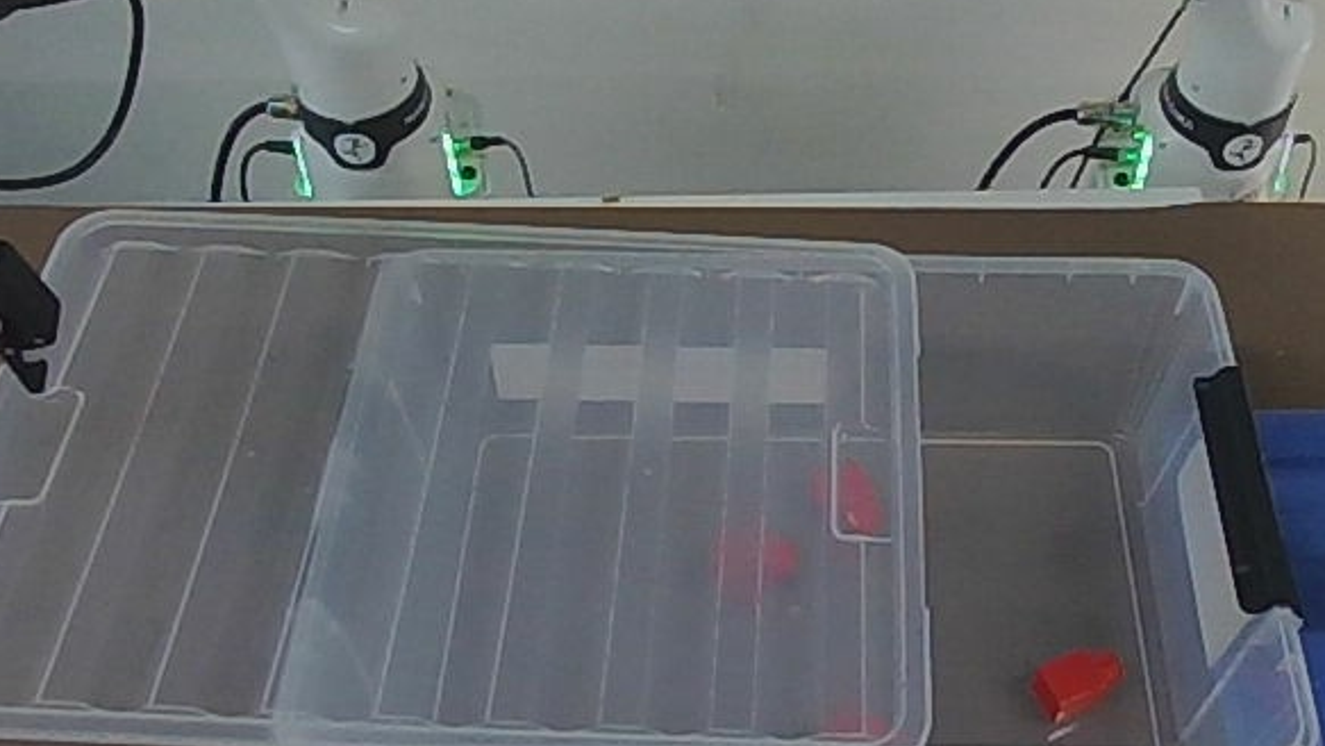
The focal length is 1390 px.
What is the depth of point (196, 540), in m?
0.817
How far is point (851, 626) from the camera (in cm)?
79.6
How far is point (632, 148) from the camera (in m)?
2.002
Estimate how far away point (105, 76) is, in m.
1.840
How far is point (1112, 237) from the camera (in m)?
1.240
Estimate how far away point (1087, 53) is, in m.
1.895
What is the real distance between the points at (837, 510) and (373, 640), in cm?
28.1
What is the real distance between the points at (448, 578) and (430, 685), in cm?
7.2
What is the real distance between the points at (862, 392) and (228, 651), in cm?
40.8
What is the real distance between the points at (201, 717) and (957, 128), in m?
1.490
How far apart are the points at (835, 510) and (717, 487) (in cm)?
7.5
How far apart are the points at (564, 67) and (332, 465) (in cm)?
115.4
